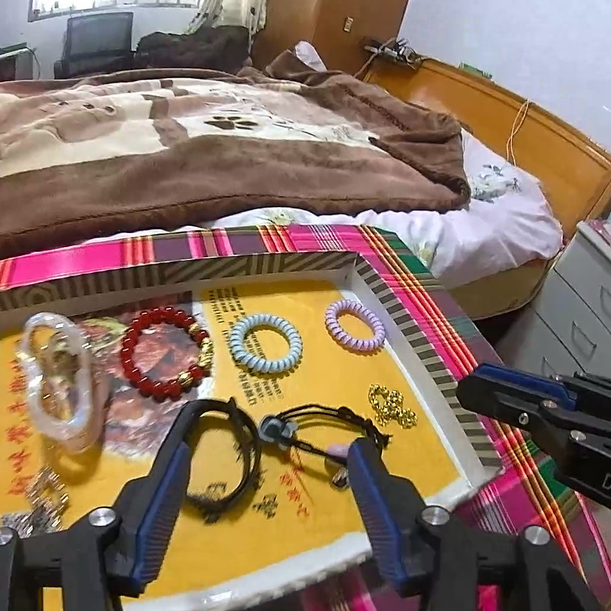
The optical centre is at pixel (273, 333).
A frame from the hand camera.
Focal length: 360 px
Operator: Give the position of the purple coil in the camera frame (x right, y down, z forward), in centimetres.
Robot: (6.1, -3.7, 30.6)
